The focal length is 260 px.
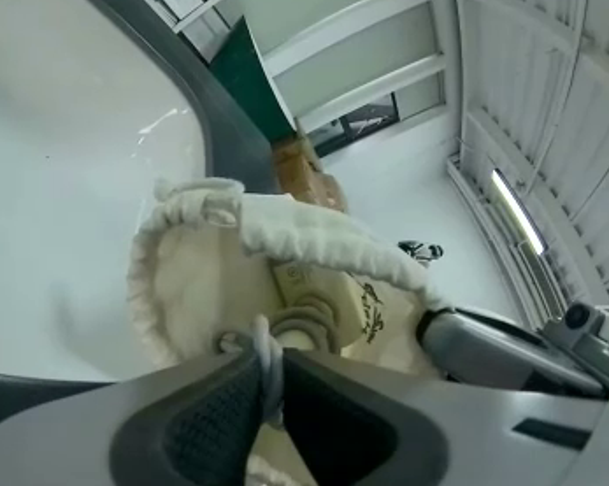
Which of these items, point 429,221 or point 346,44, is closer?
point 346,44

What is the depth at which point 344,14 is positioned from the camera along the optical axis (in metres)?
2.059

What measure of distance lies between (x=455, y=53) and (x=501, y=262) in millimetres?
2896

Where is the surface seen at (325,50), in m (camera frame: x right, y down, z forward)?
(0.281, -2.027, 2.410)

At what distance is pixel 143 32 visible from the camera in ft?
0.638

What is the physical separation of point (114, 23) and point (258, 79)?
2.004 metres

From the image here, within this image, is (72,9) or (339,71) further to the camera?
(339,71)

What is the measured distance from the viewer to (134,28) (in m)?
0.183

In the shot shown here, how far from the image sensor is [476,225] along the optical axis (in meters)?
3.955

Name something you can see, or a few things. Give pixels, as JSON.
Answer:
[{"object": "cream cloth bag", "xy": [227, 250]}, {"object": "hair dryer", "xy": [306, 302]}]

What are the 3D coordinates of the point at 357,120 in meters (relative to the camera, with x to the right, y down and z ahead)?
(0.780, -1.724, 3.533)

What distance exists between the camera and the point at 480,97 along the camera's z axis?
2916 mm

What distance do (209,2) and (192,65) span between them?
1.927 metres

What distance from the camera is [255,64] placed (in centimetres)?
173.2

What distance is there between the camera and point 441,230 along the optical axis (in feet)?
13.819

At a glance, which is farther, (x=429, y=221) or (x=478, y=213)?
(x=429, y=221)

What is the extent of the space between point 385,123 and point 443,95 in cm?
91.6

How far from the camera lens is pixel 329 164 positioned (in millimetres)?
3783
